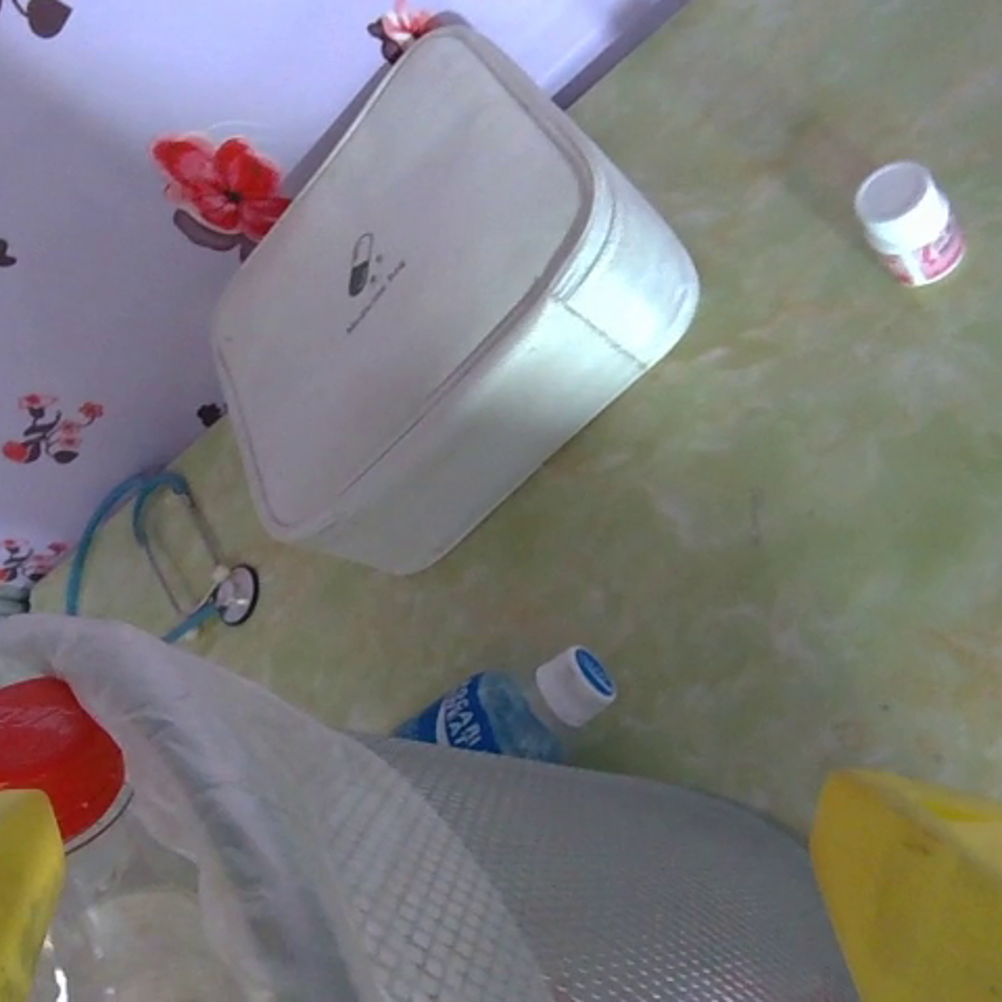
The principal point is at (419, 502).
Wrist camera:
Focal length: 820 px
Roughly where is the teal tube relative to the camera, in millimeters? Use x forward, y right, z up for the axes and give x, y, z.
[747, -254, 8]

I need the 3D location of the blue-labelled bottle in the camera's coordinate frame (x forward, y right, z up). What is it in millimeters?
[363, 40, -93]

